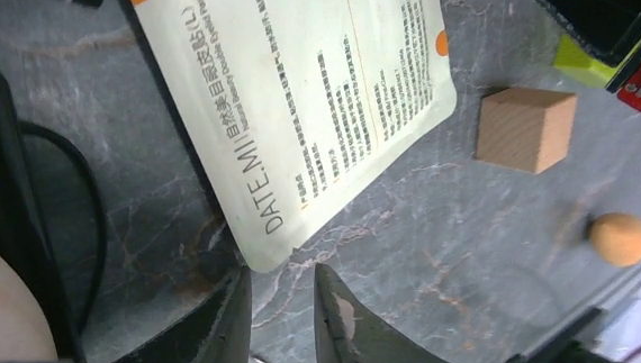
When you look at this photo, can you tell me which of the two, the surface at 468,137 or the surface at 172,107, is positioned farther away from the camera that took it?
The surface at 468,137.

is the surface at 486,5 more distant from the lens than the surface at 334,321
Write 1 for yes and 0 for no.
1

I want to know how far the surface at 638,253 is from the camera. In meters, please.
About 0.382 metres.

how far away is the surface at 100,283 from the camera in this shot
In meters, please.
About 0.115 metres.

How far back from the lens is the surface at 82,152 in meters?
About 0.106 metres.

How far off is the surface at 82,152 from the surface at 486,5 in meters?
About 0.171 metres.

